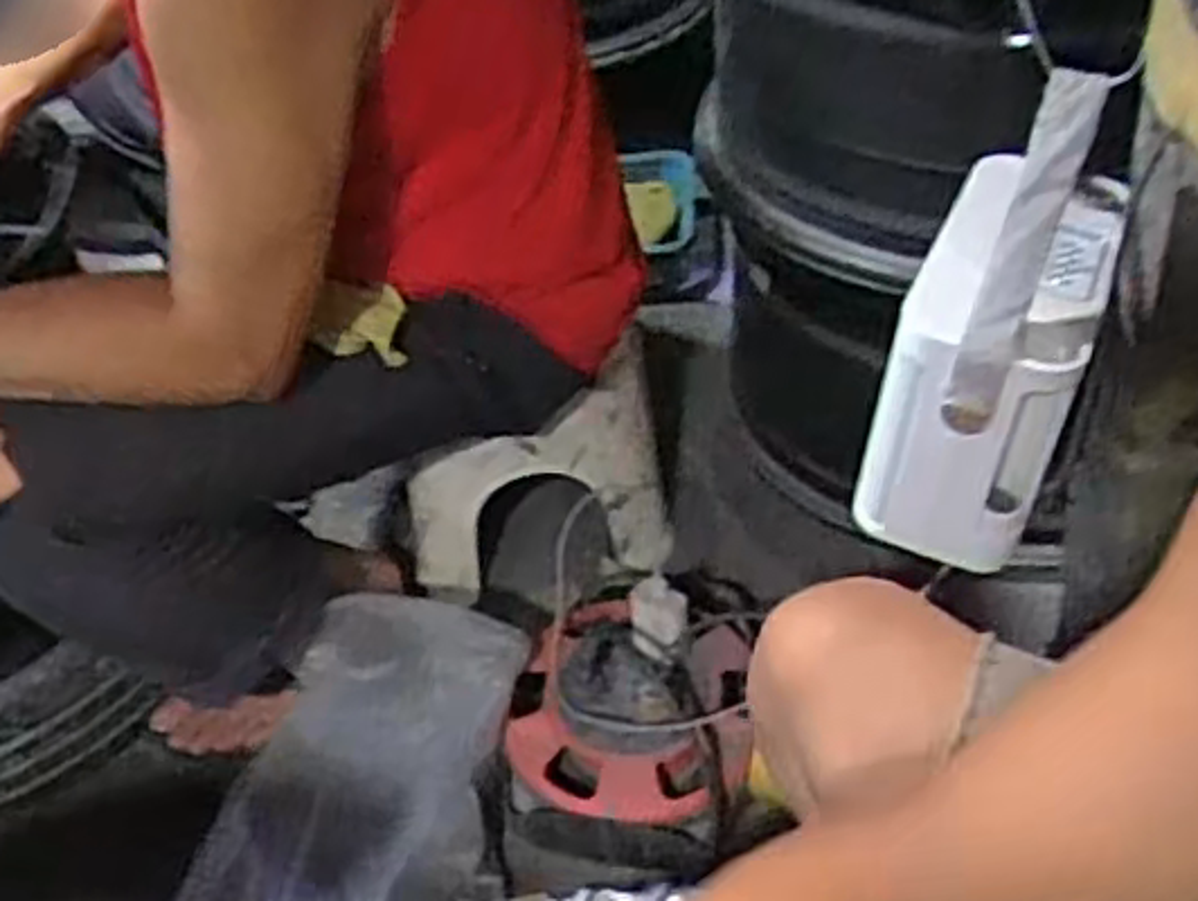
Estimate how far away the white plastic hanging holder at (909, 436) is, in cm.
76.7
